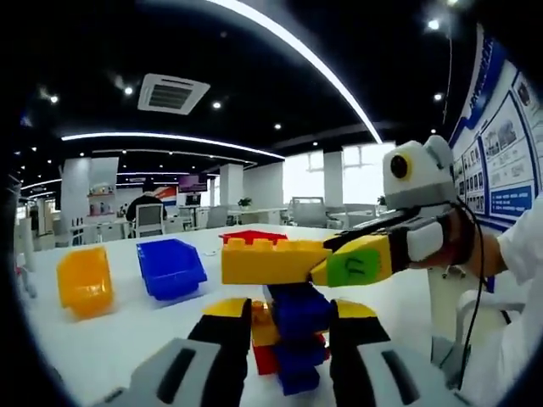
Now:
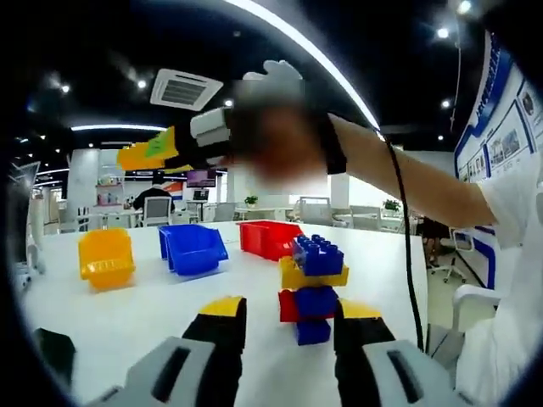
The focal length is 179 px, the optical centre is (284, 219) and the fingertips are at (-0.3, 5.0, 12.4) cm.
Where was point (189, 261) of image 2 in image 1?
[166, 285]
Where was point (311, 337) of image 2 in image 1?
[296, 389]
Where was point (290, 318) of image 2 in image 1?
[270, 369]
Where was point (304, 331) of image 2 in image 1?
[289, 372]
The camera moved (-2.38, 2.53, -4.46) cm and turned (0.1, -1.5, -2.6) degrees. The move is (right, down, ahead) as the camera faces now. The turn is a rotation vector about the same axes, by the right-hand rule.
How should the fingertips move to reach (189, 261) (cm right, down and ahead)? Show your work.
Match in image 1: (166, 285)
Lens distortion: too large to triangulate
Depth ≈ 28.2 cm
Right of the camera ≈ -16.9 cm
Down from the camera ≈ 7.5 cm
Offset = (right, down, depth) − fingertips = (-16.9, 7.5, 28.2) − (-0.3, 5.0, 12.4) = (-16.6, 2.5, 15.8) cm
Between the fingers? no
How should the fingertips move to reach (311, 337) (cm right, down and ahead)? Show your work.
Match in image 1: (296, 389)
Lens distortion: too large to triangulate
Depth ≈ 14.1 cm
Right of the camera ≈ 2.6 cm
Down from the camera ≈ 11.2 cm
Offset = (right, down, depth) − fingertips = (2.6, 11.2, 14.1) − (-0.3, 5.0, 12.4) = (2.9, 6.2, 1.7) cm
Between the fingers? no
